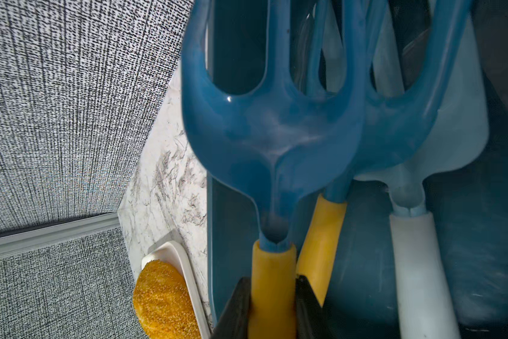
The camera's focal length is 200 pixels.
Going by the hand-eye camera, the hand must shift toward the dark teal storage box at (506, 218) up.
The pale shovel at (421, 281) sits 69 millimeters from the gripper's fingertips.
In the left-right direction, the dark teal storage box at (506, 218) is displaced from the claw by 97 millimeters right.
